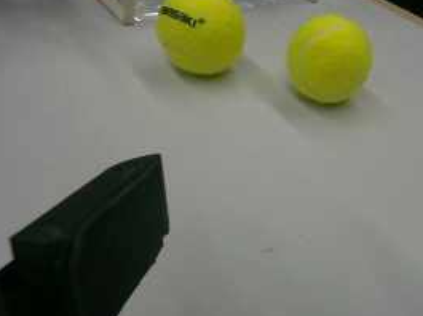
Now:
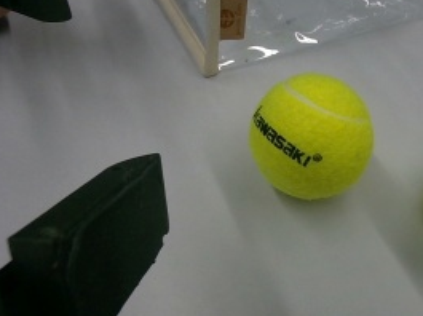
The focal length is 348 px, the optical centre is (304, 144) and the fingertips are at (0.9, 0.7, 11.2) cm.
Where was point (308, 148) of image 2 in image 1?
[194, 14]
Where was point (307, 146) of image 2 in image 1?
[193, 12]
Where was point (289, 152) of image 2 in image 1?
[182, 19]
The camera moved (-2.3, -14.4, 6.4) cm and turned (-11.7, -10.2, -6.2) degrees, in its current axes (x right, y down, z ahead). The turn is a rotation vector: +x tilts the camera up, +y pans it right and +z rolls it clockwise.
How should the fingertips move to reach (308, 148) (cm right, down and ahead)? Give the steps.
Same point in image 1: (194, 14)
Lens distortion: small
With the camera's turn undone = (194, 14) rotated by (11.7, 10.2, 6.2) degrees = (271, -77)
Shift in y = -77 − 148 = -225 px
Pixels from centre = -77 − 144 = -221 px
Depth = (focal length × move down − pixels from centre × move ahead) ÷ shift = (348 × (-14.4) − (-221) × 6.4) ÷ (-225) = (-5011.2 − (-1414.4)) ÷ (-225) = -3596.8 ÷ (-225) = 16.0 cm
Right of the camera = (x − centre x) × depth ÷ focal length = (308 − 304) × 16.0 ÷ 348 = 0.2 cm
Down from the camera = (y − centre y) × depth ÷ focal length = (148 − 144) × 16.0 ÷ 348 = 0.2 cm
Offset = (right, down, depth) − fingertips = (0.2, 0.2, 16.0) − (0.9, 0.7, 11.2) = (-0.7, -0.5, 4.8) cm
Would closing now pinch that exact spot? no
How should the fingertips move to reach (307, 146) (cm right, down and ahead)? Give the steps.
Same point in image 1: (193, 12)
Lens distortion: small
With the camera's turn undone = (193, 12) rotated by (11.7, 10.2, 6.2) degrees = (270, -79)
Shift in y = -79 − 146 = -225 px
Pixels from centre = -79 − 144 = -223 px
Depth = (focal length × move down − pixels from centre × move ahead) ÷ shift = (348 × (-14.4) − (-223) × 6.4) ÷ (-225) = (-5011.2 − (-1427.2)) ÷ (-225) = -3584 ÷ (-225) = 15.9 cm
Right of the camera = (x − centre x) × depth ÷ focal length = (307 − 304) × 15.9 ÷ 348 = 0.1 cm
Down from the camera = (y − centre y) × depth ÷ focal length = (146 − 144) × 15.9 ÷ 348 = 0.1 cm
Offset = (right, down, depth) − fingertips = (0.1, 0.1, 15.9) − (0.9, 0.7, 11.2) = (-0.8, -0.6, 4.7) cm
Would closing now pinch that exact spot? no
